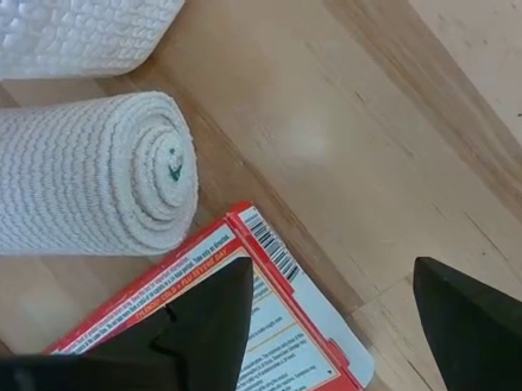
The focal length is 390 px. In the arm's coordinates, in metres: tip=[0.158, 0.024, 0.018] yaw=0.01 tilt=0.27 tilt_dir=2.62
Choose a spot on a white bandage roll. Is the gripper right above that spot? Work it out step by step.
White bandage roll: pixel (63, 178)
Where the gripper would land: (356, 245)
Offset right in the image ≈ -0.074 m
Offset up in the image ≈ 0.029 m
Image right, in the arm's axes = (cos(yaw), sin(yaw)) = (cos(0.01), sin(0.01)) = (1.000, 0.010)
Image up, in the arm's axes = (-sin(yaw), cos(yaw)) = (-0.010, 1.000)
Move = offset right × image right + offset up × image up = -0.074 × (1.000, 0.010) + 0.029 × (-0.010, 1.000) = (-0.074, 0.028) m
Target = tip + move = (0.158, 0.024) + (-0.074, 0.028) = (0.084, 0.052) m
Length of the move = √((-0.074)² + 0.028²) = 0.079 m
Lined up (within 0.02 m)? 0.079 ≥ 0.02, so no
